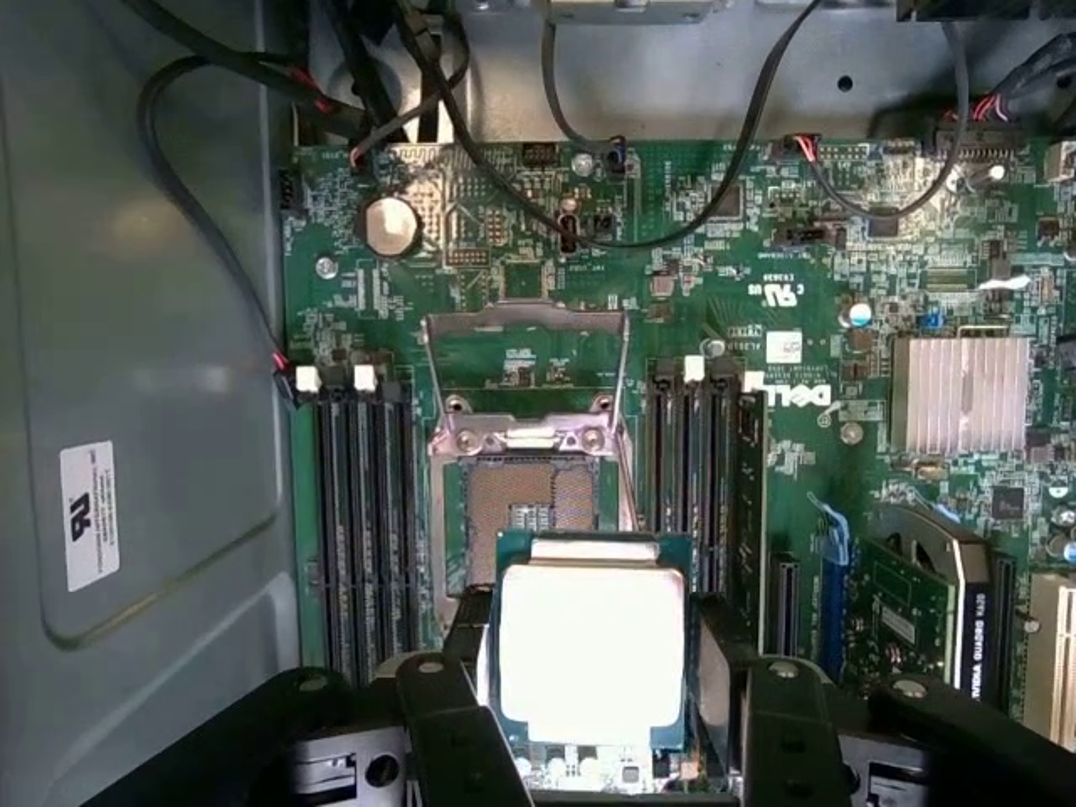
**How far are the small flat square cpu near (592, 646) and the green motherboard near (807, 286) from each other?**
It's about 16.8 centimetres.

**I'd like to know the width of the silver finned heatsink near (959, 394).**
Looks like 4.6 centimetres.

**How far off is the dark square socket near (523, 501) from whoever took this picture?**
Roughly 24.8 centimetres.

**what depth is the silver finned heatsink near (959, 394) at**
Roughly 23.3 centimetres.

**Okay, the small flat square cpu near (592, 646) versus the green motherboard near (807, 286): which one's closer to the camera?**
Closer: the small flat square cpu

